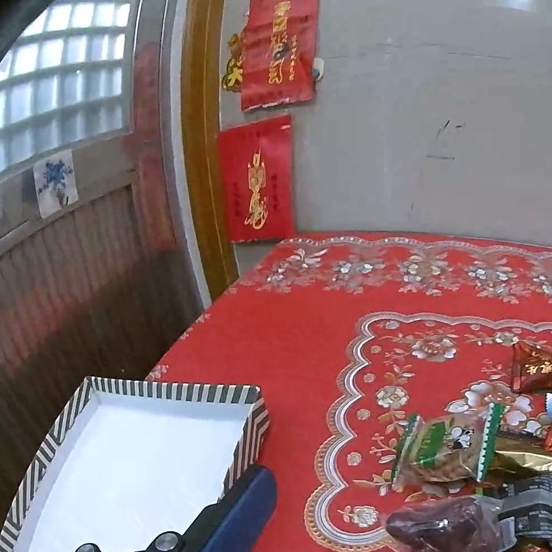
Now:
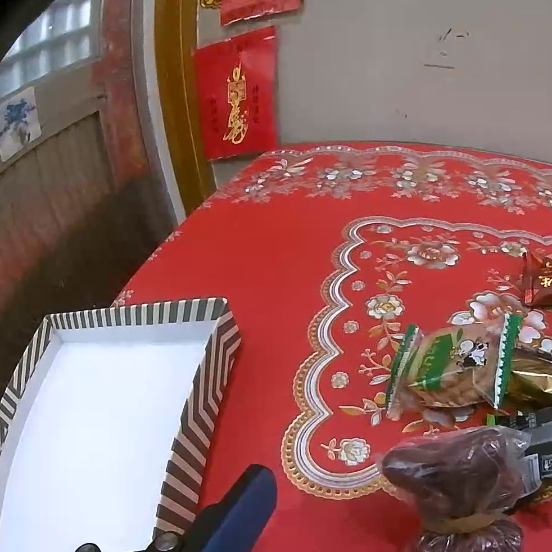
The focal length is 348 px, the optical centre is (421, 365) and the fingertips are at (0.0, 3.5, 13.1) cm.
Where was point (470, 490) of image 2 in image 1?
[455, 543]
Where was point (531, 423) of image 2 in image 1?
[510, 492]
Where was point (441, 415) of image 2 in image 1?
[437, 488]
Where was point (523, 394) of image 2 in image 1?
[506, 470]
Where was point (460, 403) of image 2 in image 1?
[451, 478]
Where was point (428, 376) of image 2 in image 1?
[425, 456]
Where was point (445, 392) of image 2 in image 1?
[439, 469]
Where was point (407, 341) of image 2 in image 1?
[410, 427]
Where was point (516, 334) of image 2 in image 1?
[500, 419]
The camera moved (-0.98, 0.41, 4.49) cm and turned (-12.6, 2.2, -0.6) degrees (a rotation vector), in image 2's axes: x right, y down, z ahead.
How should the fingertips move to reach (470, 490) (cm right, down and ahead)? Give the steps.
Same point in image 1: (455, 543)
Lens distortion: too large to triangulate
Estimated depth ≈ 12.5 cm
Right of the camera ≈ 1.9 cm
Down from the camera ≈ 4.7 cm
Offset = (right, down, depth) - fingertips = (1.9, 4.7, 12.5) - (0.0, 3.5, 13.1) = (1.9, 1.2, -0.6) cm
Would closing now pinch that exact spot? maybe
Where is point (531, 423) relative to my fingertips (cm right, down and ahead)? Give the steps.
Same point in image 1: (510, 492)
Lens distortion: noticeable, but triangulation still works here
With the camera's turn undone = (510, 492) rotated by (12.6, -2.2, 0.6) degrees = (491, 411)
Shift in x = 491 - 531 = -40 px
Pixels from centre = 491 - 421 = 70 px
Depth = (focal length · move right - pixels from centre · move ahead) / shift = (348 · (-0.98) - 70 · 4.49) / (-40) = (-341.04 - 314.3) / (-40) = -655.34 / (-40) = 16.4 cm
Right of the camera ≈ 5.4 cm
Down from the camera ≈ 2.9 cm
Offset = (right, down, depth) - fingertips = (5.4, 2.9, 16.4) - (0.0, 3.5, 13.1) = (5.4, -0.6, 3.3) cm
Would closing now pinch that exact spot? no
